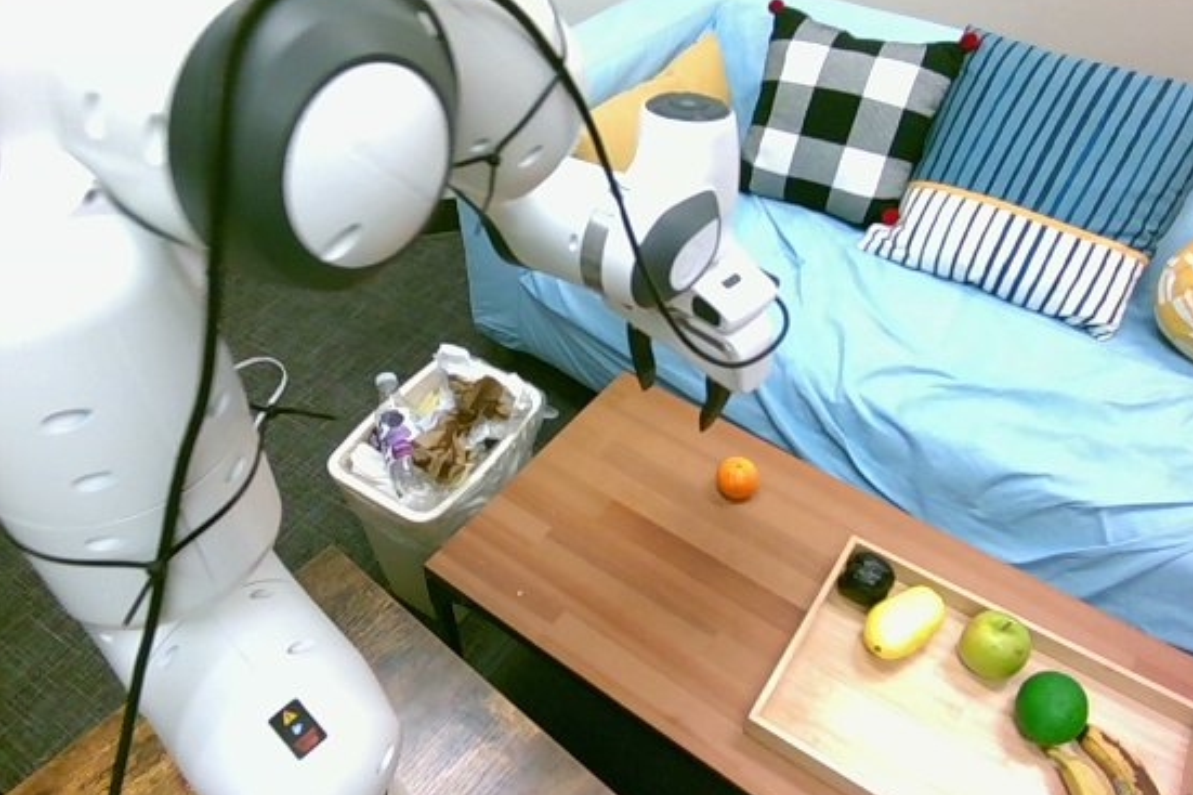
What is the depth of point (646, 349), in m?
0.91
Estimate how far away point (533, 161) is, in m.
0.46
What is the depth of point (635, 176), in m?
0.65
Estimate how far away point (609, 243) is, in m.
0.65
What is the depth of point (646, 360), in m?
0.92
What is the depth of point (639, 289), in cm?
65.5
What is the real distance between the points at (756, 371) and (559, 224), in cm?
24.3
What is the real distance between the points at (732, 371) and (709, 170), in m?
0.20
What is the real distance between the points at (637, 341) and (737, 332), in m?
0.17
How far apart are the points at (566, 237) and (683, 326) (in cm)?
19.4
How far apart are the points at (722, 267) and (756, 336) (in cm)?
6.9
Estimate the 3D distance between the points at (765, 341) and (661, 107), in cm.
22.9
